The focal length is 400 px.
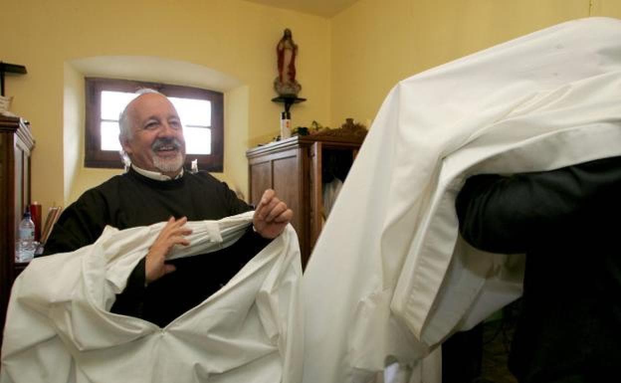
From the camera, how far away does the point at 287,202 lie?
2.63 m

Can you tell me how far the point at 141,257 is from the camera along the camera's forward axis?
109cm

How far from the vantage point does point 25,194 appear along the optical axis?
2.27 m

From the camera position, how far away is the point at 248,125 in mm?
3143

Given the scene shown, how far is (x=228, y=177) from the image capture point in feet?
11.0

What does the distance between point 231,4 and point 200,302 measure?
247 cm

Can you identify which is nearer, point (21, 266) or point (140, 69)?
point (21, 266)

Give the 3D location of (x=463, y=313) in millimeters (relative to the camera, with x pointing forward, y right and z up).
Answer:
(948, 361, -289)

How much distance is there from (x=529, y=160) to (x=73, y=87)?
9.61 ft

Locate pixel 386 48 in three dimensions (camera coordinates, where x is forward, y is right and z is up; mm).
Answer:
(2768, 527, 985)

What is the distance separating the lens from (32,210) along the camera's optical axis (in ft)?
7.56

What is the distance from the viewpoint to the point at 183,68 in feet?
9.72

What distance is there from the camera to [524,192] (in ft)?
2.09

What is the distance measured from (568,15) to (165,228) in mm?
1900

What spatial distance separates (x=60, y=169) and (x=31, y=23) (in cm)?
91

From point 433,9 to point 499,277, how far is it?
76.2 inches

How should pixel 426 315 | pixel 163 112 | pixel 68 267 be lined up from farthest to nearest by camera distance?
pixel 163 112 → pixel 68 267 → pixel 426 315

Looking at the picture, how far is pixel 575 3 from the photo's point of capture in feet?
5.75

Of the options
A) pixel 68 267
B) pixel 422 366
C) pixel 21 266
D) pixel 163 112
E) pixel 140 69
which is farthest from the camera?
pixel 140 69

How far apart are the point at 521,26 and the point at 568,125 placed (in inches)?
63.8

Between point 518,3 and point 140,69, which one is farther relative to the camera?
point 140,69

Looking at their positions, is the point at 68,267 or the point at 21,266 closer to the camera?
the point at 68,267

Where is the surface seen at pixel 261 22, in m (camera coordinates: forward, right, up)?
(3.14, -0.38, 1.32)
